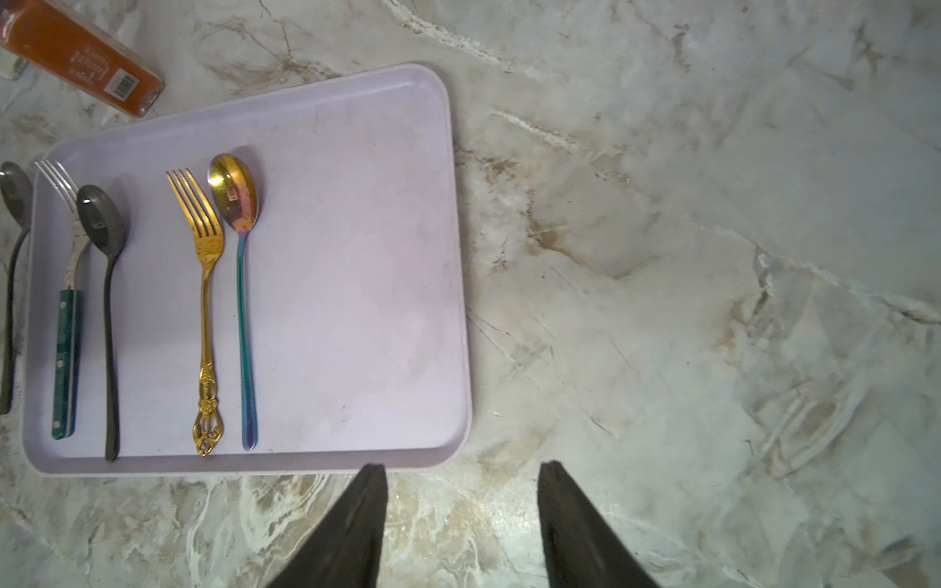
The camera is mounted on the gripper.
Going by the picture, should the orange jar be shifted left or right to make it less off-centre?
right

Should a rope on the orange jar be pulled leftwards to centre it in the frame?
no

